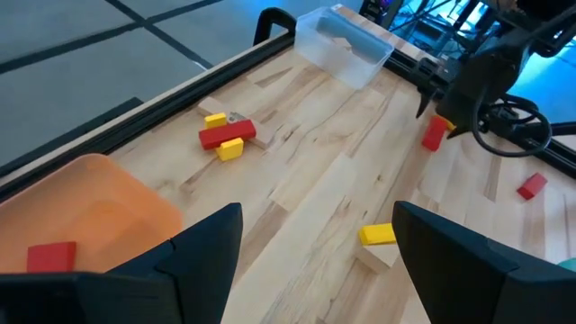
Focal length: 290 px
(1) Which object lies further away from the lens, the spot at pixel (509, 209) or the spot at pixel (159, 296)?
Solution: The spot at pixel (509, 209)
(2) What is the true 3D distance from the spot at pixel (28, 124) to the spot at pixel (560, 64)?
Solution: Approx. 4.876 m
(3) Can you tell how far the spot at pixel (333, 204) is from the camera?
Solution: Approx. 0.410 m
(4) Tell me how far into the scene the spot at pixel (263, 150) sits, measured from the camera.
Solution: Approx. 0.435 m
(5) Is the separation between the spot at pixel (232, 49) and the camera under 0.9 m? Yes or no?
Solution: No
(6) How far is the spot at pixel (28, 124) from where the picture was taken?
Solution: Approx. 1.293 m
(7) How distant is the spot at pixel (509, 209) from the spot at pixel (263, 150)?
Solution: Approx. 0.436 m
